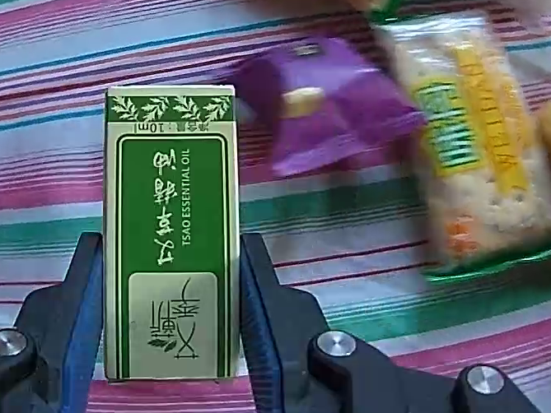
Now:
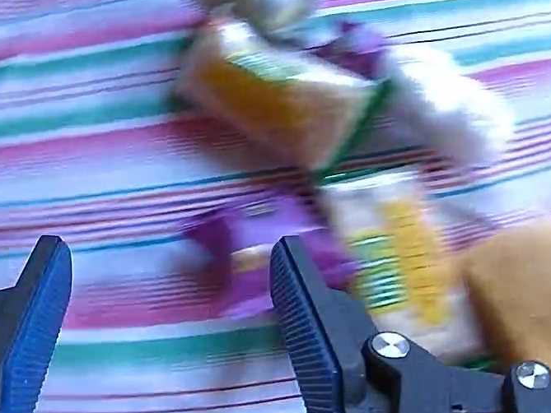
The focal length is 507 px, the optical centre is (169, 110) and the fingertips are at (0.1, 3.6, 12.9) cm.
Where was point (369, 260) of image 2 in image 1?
[437, 111]
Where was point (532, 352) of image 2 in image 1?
out of view
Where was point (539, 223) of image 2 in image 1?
out of view
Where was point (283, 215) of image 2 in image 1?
[337, 58]
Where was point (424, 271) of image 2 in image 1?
[498, 128]
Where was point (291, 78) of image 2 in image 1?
out of view
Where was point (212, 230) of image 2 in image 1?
[256, 81]
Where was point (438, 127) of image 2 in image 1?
out of view
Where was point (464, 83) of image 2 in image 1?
out of view
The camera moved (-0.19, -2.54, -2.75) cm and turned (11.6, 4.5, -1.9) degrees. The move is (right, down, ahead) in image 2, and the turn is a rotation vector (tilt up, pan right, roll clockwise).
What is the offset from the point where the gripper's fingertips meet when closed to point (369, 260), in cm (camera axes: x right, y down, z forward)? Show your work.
Same point in image 1: (437, 111)
Lens distortion: too large to triangulate
Depth by eye ≈ 18.9 cm
Right of the camera ≈ 8.2 cm
Down from the camera ≈ 6.1 cm
From the fingertips = (right, down, depth) − fingertips = (8.2, 6.1, 18.9) − (0.1, 3.6, 12.9) = (8.1, 2.5, 6.0) cm
Between the fingers? no
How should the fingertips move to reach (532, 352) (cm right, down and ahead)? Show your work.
Same point in image 1: out of view, so can't triangulate
Depth by eye ≈ 13.7 cm
Right of the camera ≈ 13.6 cm
Down from the camera ≈ 9.1 cm
From the fingertips = (right, down, depth) − fingertips = (13.6, 9.1, 13.7) − (0.1, 3.6, 12.9) = (13.5, 5.5, 0.8) cm
Between the fingers? no
